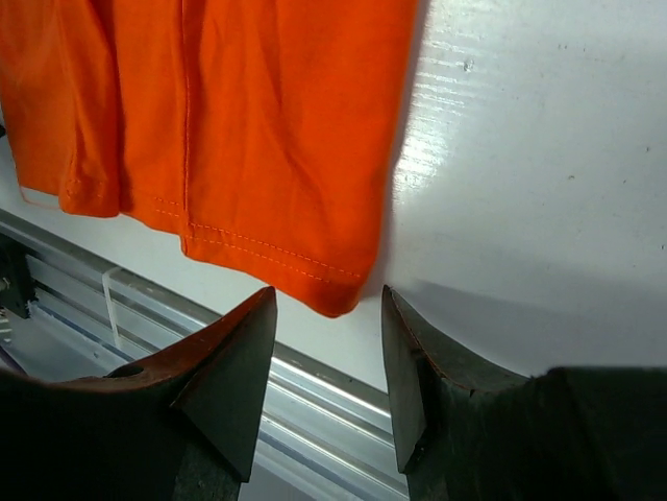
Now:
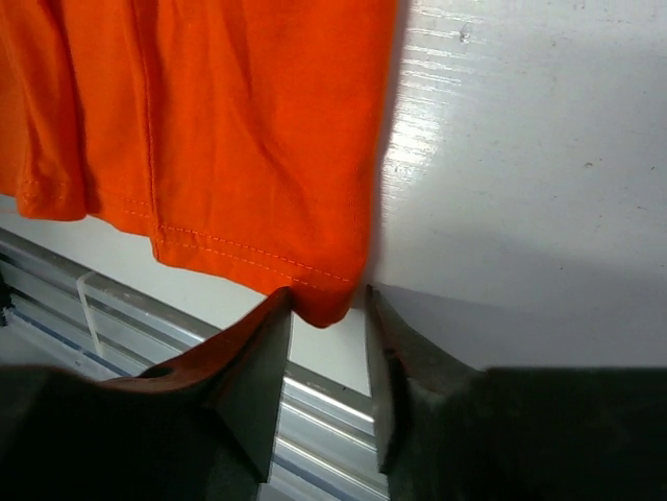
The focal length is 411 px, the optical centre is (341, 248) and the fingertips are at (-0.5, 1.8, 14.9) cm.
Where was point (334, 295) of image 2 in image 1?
[345, 290]
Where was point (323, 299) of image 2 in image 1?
[335, 293]
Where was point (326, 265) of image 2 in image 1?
[340, 263]
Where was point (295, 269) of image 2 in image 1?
[310, 266]
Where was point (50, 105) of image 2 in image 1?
[96, 113]
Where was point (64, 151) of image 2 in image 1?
[105, 154]
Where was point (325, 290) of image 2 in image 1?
[337, 285]
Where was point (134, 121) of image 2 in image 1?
[173, 129]
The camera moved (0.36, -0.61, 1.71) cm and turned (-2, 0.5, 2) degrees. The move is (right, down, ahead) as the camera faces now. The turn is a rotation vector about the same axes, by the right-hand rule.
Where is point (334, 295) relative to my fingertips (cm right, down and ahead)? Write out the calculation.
In image 1: (345, 290)
Lens distortion: small
With the camera's turn undone = (345, 290) rotated by (2, -0.5, -2) degrees = (343, 275)
Disparity in y = 275 − 295 = -20 px
Pixels from centre = 275 − 248 = 27 px
Depth = (focal length × move down − pixels from centre × move ahead) / disparity = (411 × (-0.61) − 27 × 1.71) / (-20) = (-250.71 − 46.17) / (-20) = -296.88 / (-20) = 14.8 cm
Right of the camera = (x − centre x) × depth / focal length = (334 − 341) × 14.8 / 411 = -0.3 cm
Down from the camera = (y − centre y) × depth / focal length = (295 − 248) × 14.8 / 411 = 1.7 cm
From the fingertips = (right, down, depth) − fingertips = (-0.3, 1.7, 14.8) − (-0.5, 1.8, 14.9) = (0.2, -0.1, -0.1) cm
Between the fingers? yes
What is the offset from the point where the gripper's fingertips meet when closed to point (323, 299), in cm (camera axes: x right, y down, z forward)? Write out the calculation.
In image 1: (335, 293)
Lens distortion: small
With the camera's turn undone = (335, 293) rotated by (2, -0.5, -2) degrees = (333, 279)
Disparity in y = 279 − 299 = -20 px
Pixels from centre = 279 − 248 = 31 px
Depth = (focal length × move down − pixels from centre × move ahead) / disparity = (411 × (-0.61) − 31 × 1.71) / (-20) = (-250.71 − 53.01) / (-20) = -303.72 / (-20) = 15.2 cm
Right of the camera = (x − centre x) × depth / focal length = (323 − 341) × 15.2 / 411 = -0.7 cm
Down from the camera = (y − centre y) × depth / focal length = (299 − 248) × 15.2 / 411 = 1.9 cm
From the fingertips = (right, down, depth) − fingertips = (-0.7, 1.9, 15.2) − (-0.5, 1.8, 14.9) = (-0.2, 0.1, 0.3) cm
Between the fingers? yes
